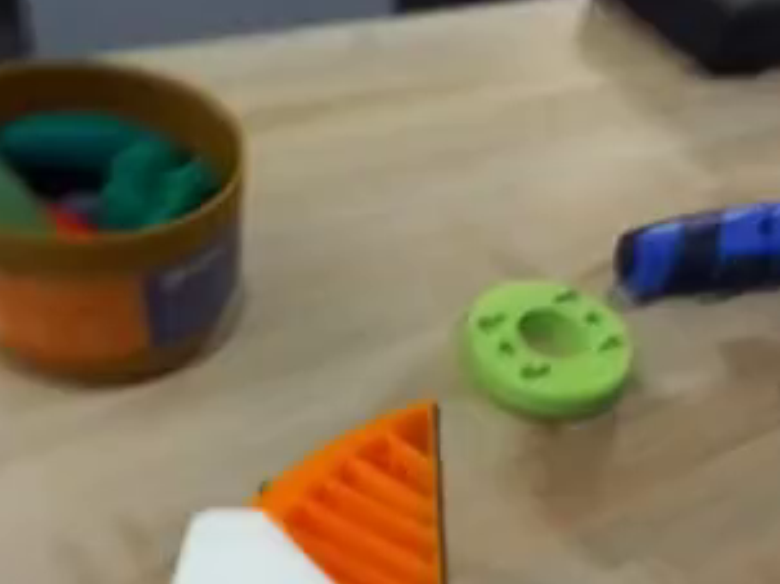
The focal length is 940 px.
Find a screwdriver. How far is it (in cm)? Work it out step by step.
Location: (737, 248)
Edges: (759, 203), (771, 285)
Size in the image = √((771 − 759)² + (285 − 203)²) = 83 px
Actual size ≈ 5.1 cm
Depth = focal length × actual size ÷ size in the image = 940 × 5.1 ÷ 83 = 57.8 cm
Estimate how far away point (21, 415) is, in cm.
42.8
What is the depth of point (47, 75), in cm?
44.4
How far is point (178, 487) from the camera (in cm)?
41.7
